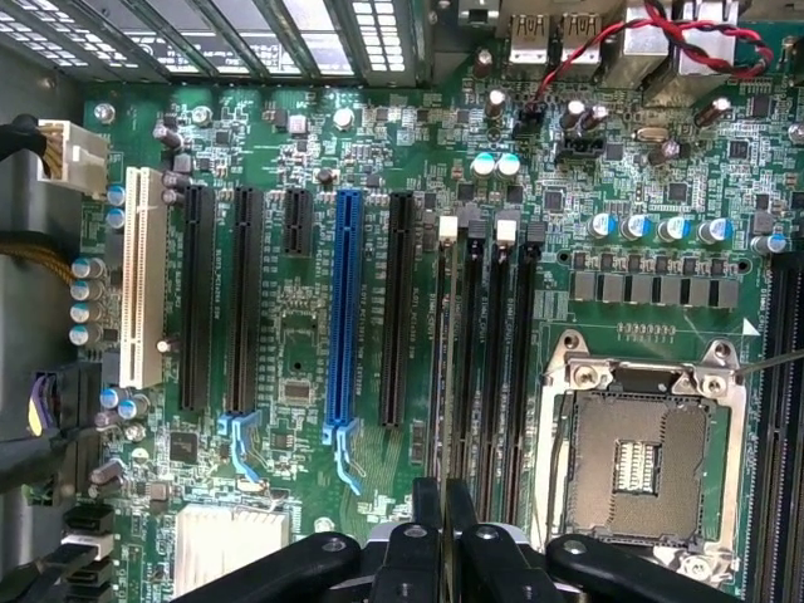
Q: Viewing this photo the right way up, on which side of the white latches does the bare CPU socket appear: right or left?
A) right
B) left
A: A
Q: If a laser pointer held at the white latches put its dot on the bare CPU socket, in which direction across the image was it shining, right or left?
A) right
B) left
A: A
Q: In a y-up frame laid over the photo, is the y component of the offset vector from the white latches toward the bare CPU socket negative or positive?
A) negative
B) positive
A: A
